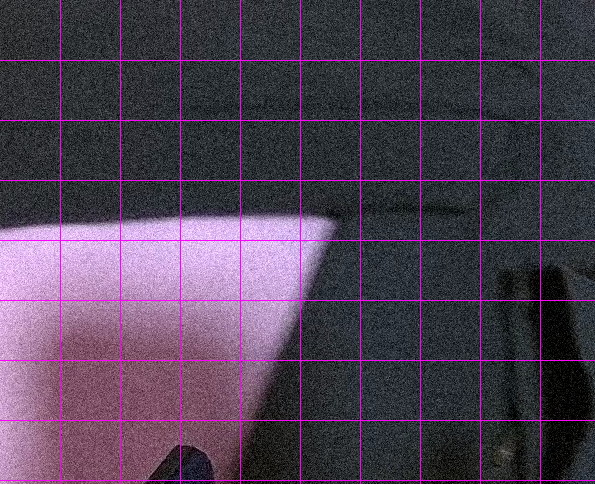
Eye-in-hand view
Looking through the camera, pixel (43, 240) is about 166 millimetres away.
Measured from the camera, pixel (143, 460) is 148 millimetres away.
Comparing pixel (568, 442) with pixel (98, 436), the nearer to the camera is pixel (98, 436).
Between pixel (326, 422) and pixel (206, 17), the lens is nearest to pixel (326, 422).
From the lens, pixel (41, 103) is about 167 millimetres away.
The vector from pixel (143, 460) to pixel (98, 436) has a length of 16 millimetres.
